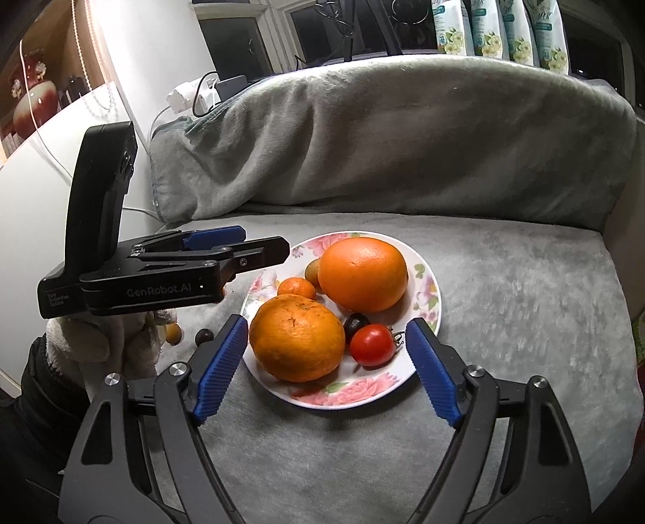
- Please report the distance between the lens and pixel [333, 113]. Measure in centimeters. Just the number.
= 24.3
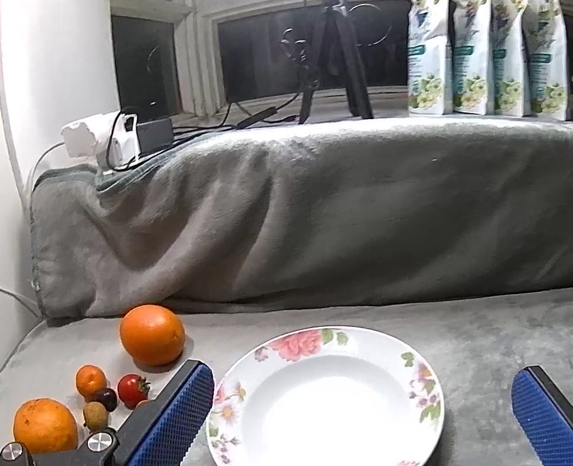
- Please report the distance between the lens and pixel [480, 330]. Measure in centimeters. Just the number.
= 31.2
